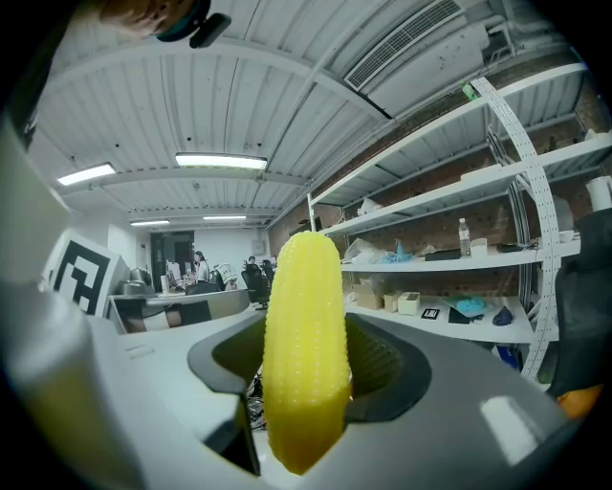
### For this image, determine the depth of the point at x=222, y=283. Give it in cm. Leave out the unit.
235.1

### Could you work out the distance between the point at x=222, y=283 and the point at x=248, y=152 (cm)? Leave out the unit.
225.9

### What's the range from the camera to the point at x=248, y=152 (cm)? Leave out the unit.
186.7

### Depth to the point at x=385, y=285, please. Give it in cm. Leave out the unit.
115.8

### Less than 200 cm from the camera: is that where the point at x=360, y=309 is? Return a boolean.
true

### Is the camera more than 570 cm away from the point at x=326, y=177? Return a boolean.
false

